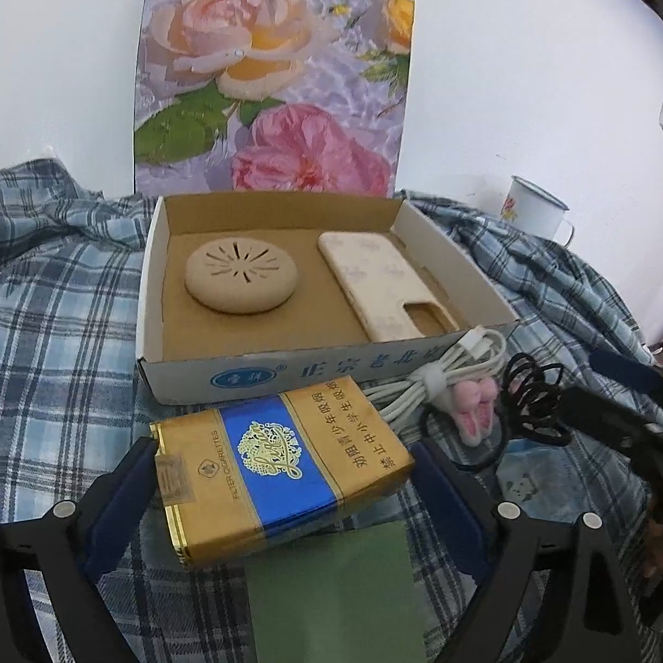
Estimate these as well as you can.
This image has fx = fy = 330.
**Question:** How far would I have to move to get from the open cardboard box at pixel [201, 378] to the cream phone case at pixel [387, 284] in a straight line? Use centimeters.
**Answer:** Approximately 15.9 centimeters.

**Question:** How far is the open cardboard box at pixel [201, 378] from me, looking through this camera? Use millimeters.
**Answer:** It's roughly 147 millimeters from the lens.

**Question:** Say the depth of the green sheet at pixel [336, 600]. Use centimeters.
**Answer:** Looks like 9.9 centimeters.

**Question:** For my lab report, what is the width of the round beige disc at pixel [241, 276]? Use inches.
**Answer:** The round beige disc at pixel [241, 276]: about 3.0 inches.

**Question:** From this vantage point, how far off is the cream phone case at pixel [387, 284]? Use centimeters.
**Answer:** Roughly 23.8 centimeters.

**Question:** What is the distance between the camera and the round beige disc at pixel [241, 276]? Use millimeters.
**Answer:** Around 215 millimeters.

